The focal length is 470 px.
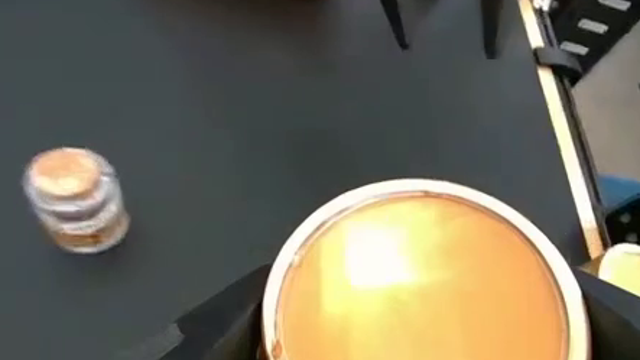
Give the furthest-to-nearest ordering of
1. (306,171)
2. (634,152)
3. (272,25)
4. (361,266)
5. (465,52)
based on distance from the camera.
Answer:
(634,152) > (465,52) > (272,25) > (306,171) > (361,266)

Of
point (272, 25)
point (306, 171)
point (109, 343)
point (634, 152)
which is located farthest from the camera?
point (634, 152)

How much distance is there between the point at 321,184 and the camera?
35.1 centimetres

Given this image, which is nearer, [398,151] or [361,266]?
[361,266]

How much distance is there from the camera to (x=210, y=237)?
0.311 metres

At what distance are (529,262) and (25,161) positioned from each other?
1.040 ft

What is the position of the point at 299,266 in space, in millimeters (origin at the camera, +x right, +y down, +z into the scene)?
(-4, 18, 97)

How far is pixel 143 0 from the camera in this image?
1.329 ft

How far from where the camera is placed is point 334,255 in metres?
0.100

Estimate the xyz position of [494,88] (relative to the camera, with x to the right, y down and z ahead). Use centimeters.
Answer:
(17.2, -9.0, 45.2)

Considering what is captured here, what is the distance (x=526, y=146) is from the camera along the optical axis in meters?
0.421

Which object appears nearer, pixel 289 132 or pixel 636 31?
pixel 289 132

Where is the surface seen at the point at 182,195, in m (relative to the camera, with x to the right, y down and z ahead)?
(-0.091, 0.011, 0.322)

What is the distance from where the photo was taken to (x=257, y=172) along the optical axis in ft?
1.129

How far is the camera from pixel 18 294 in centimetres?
27.0

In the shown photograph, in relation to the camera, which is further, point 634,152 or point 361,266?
point 634,152

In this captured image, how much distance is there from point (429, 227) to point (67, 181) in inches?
8.25

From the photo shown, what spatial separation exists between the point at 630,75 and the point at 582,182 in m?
1.991

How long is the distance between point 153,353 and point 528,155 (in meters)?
0.411

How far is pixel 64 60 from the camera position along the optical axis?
358 millimetres

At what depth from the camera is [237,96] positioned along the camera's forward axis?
1.232ft

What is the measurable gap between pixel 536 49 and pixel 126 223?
0.435m

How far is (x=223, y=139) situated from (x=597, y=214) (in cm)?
32.1
